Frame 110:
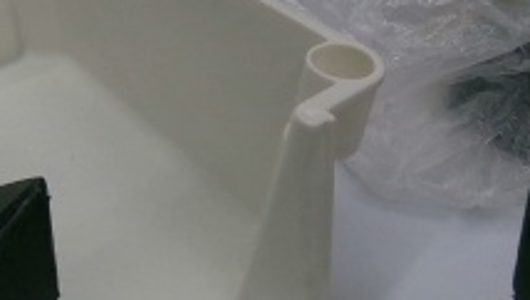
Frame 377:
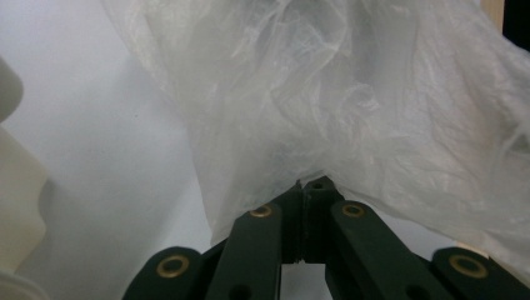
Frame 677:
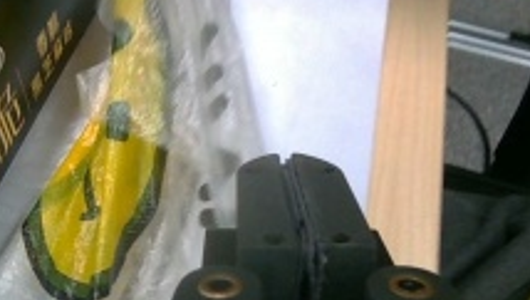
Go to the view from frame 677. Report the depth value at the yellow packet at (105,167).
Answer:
roughly 15.1 centimeters
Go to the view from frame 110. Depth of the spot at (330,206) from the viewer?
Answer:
roughly 12.7 centimeters
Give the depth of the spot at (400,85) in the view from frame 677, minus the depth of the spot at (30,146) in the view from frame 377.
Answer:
11.8 centimeters
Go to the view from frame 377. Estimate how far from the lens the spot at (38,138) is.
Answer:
roughly 11.4 centimeters
